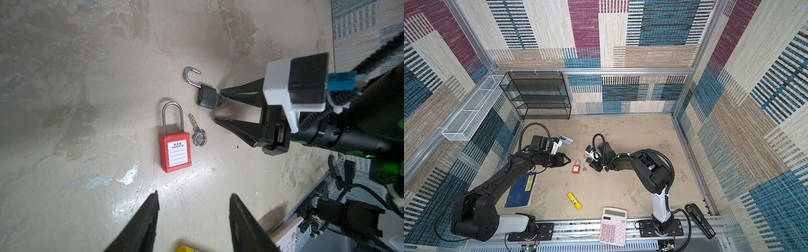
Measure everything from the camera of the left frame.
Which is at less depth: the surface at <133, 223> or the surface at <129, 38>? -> the surface at <133, 223>
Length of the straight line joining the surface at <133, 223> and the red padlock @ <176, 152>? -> 12.0 cm
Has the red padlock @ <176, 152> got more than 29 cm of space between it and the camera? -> no
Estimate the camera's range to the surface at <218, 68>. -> 24.8 cm
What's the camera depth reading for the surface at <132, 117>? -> 17.9 cm
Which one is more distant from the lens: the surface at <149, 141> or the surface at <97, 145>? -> the surface at <149, 141>
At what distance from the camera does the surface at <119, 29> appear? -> 17.0 cm
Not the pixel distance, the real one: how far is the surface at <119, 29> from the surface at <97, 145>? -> 13.0 cm
